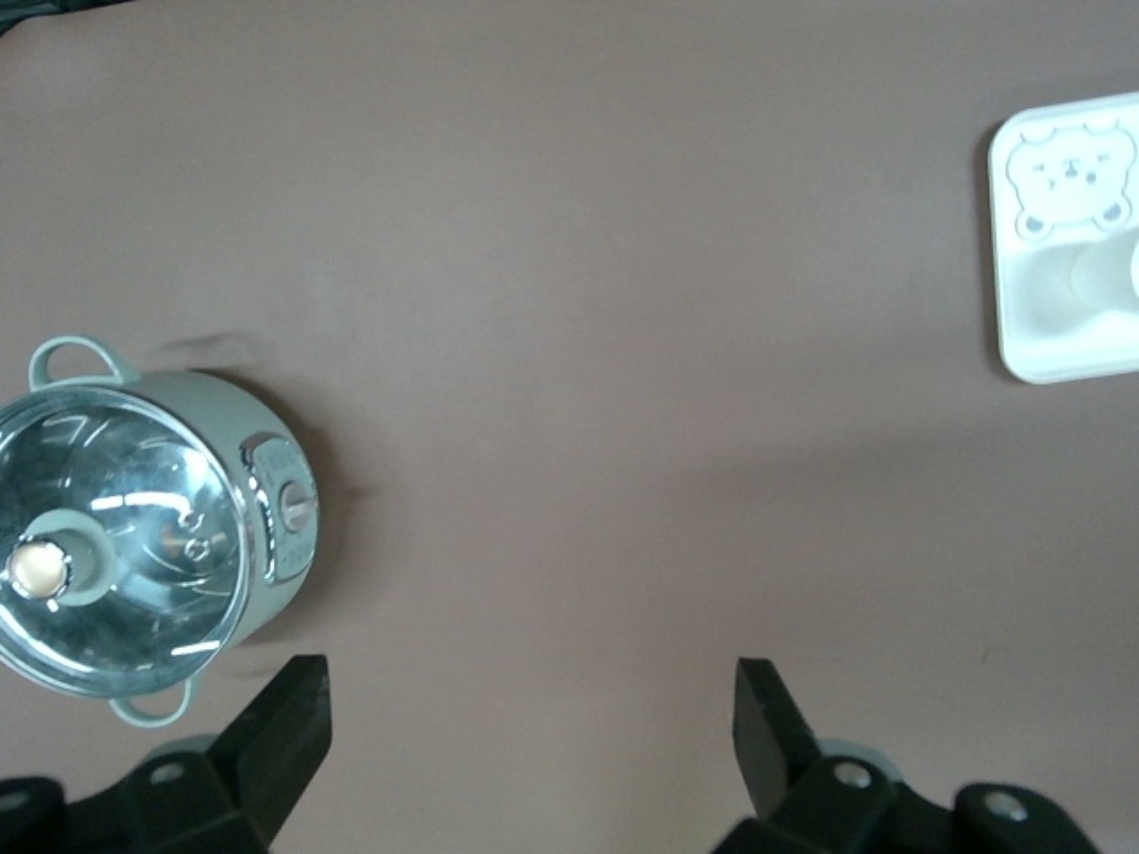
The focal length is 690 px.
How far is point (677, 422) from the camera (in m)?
0.609
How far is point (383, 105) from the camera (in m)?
0.585
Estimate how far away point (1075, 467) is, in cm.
59.8
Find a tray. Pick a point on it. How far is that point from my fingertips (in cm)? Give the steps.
Where the fingertips would meet: pixel (531, 695), depth ≈ 16.4 cm
Tray: pixel (1042, 340), depth ≈ 58.2 cm
Ahead = object depth − fingertip depth = 58.2 − 16.4 = 41.8 cm
Right of the fingertips ≈ 40.8 cm
Down from the fingertips ≈ -14.2 cm
Straight-line distance = √(ahead² + right² + down²) = √(41.8² + 40.8² + (-14.2)²) = 60.1 cm
